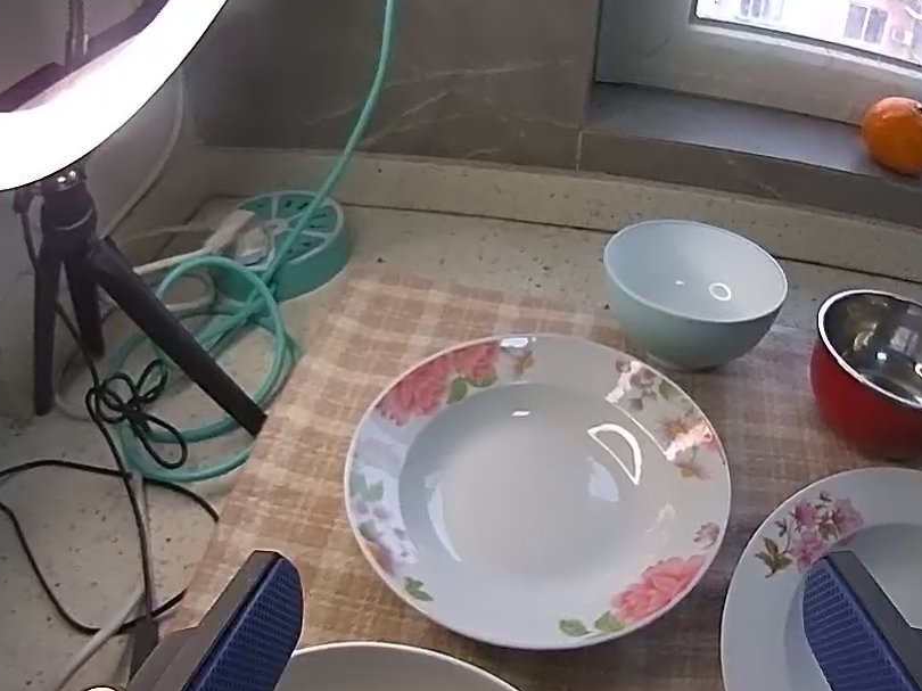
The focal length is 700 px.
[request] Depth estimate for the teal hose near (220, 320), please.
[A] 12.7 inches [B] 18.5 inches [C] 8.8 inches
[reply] B
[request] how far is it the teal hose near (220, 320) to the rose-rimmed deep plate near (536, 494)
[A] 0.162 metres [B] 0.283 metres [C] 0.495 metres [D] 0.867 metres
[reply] B
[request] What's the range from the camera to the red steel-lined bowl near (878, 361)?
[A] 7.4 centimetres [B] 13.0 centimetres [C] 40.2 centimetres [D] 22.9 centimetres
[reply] C
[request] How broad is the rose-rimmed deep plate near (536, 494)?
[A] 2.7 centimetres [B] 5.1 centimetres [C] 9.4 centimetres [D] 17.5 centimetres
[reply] D
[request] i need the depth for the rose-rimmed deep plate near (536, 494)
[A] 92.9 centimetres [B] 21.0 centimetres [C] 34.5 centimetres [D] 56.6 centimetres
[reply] C
